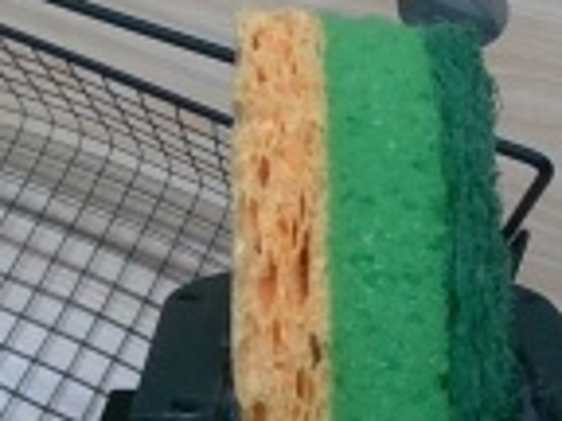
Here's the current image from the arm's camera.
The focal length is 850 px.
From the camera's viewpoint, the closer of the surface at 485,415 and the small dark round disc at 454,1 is the surface at 485,415.
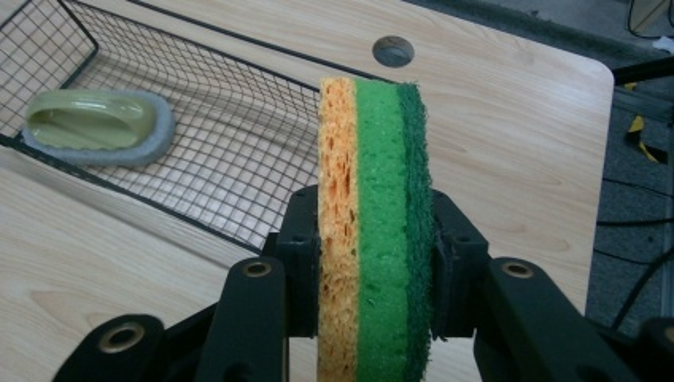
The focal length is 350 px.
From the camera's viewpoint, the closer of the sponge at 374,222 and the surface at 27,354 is the sponge at 374,222.
